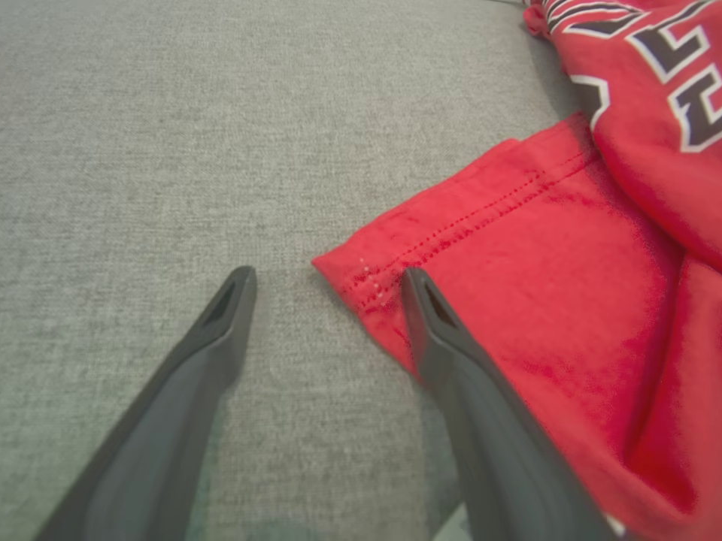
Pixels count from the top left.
[INFO] estimated depth of the spot at pixel x=304, y=244: 4.2 in
[INFO] deeper of the spot at pixel x=522, y=284 and the spot at pixel x=418, y=412: The spot at pixel x=522, y=284
[INFO] viewer distance to the spot at pixel x=382, y=271: 4.0 in
[INFO] Euclidean distance the spot at pixel x=134, y=64 to the spot at pixel x=522, y=284: 6.7 in
[INFO] the spot at pixel x=326, y=279 depth: 4.0 in
